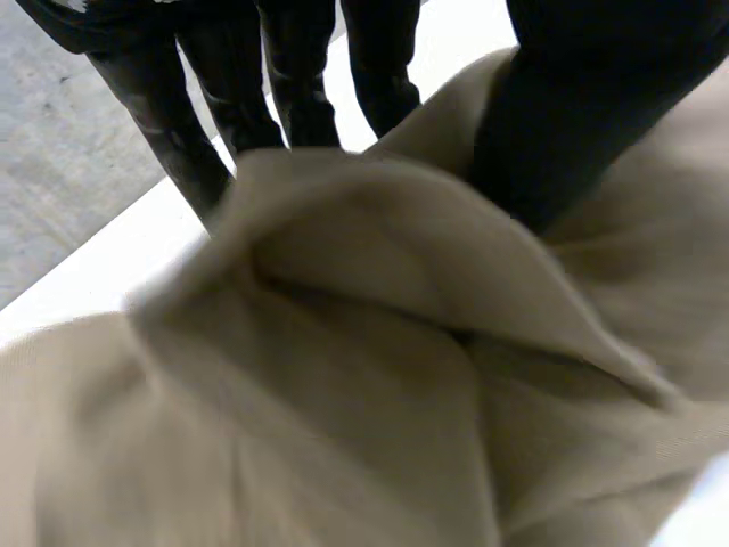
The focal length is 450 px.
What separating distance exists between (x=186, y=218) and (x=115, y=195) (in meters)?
0.167

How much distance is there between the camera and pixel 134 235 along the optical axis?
562 mm

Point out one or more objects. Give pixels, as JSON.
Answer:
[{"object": "cloth", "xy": [376, 228]}]

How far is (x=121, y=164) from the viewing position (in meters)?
0.626

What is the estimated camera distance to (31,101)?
0.536 metres

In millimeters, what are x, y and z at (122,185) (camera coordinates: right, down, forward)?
(-347, -131, 634)

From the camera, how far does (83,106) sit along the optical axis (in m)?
0.576

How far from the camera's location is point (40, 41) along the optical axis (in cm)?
52.9

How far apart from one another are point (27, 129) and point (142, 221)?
167 mm

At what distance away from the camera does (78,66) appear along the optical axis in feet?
1.843

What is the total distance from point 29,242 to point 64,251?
0.135 ft

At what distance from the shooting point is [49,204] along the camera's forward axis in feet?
1.890

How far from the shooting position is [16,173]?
0.544 meters

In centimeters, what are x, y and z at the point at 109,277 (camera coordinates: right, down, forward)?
(-28.9, 0.0, 50.2)
